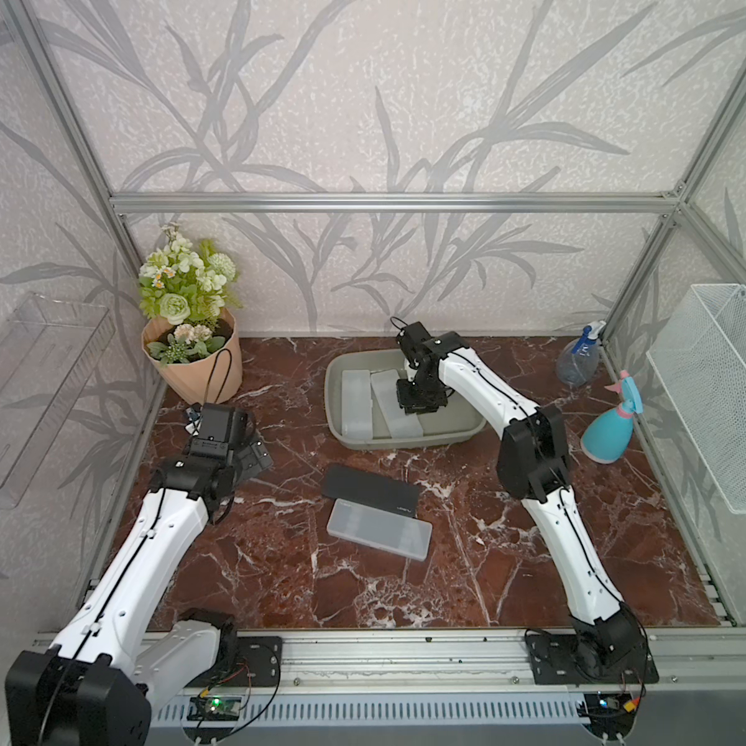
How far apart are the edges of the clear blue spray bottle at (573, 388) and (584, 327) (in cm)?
17.9
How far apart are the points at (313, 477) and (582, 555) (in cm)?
52.8
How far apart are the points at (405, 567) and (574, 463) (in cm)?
43.6
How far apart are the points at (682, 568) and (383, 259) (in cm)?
87.8
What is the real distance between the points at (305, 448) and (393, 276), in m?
0.471
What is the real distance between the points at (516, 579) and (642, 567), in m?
0.242
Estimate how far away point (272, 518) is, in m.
0.915
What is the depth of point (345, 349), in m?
1.214
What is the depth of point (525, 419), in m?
0.658
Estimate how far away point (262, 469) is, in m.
0.736
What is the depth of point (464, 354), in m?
0.771
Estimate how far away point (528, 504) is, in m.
0.686
